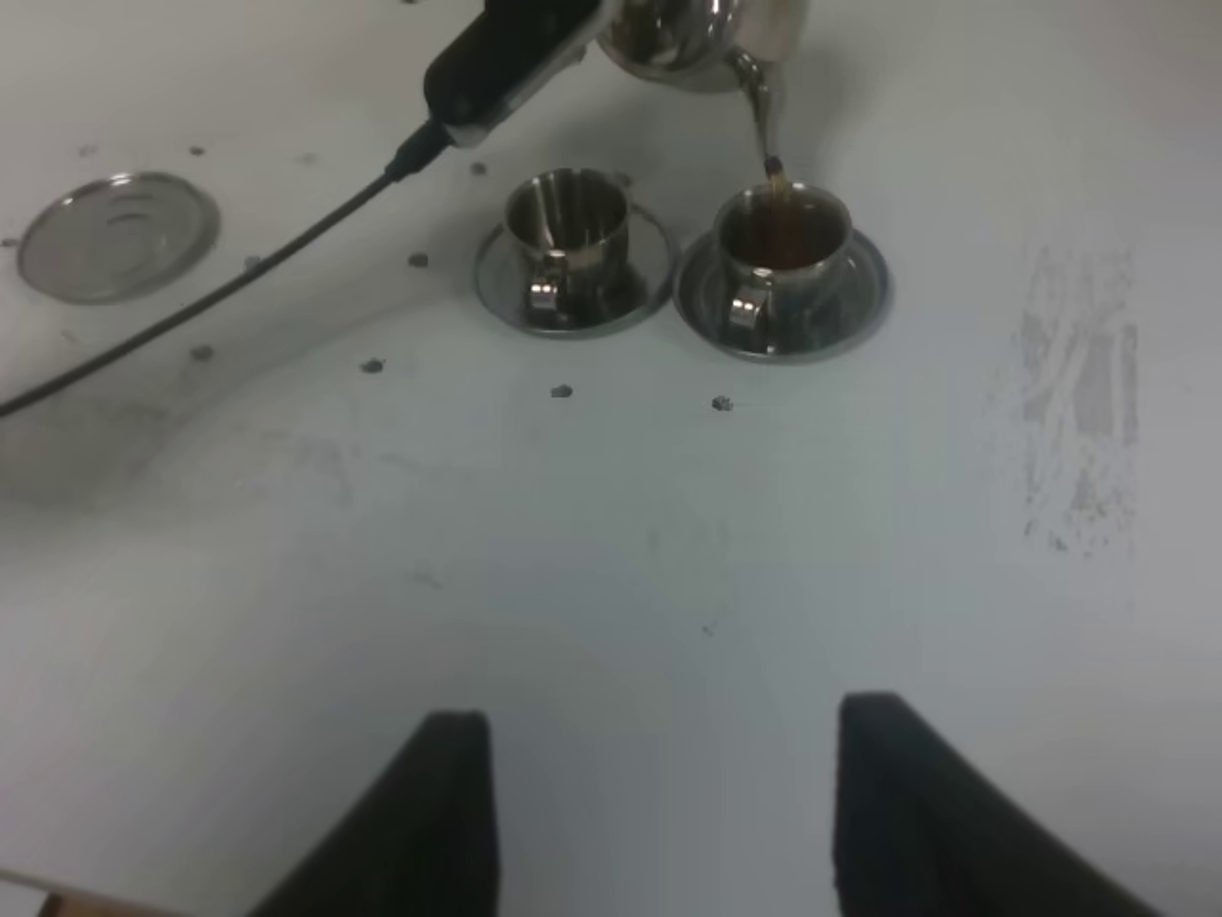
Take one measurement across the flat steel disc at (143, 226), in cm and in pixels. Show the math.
Real span: about 9.6 cm
Opposite edges: (26, 281), (208, 197)
Span in pixels = sqrt((208 - 26)^2 + (281 - 197)^2) = 200 px
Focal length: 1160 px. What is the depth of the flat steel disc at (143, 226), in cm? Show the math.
Distance = focal length * real span / span in pixels = 1160 * 9.6 / 200 = 55.7 cm
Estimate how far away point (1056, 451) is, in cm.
45.3
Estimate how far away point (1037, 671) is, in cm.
39.4
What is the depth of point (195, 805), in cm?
39.0
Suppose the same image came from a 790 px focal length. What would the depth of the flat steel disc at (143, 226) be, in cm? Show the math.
Distance = focal length * real span / span in pixels = 790 * 9.6 / 200 = 37.9 cm
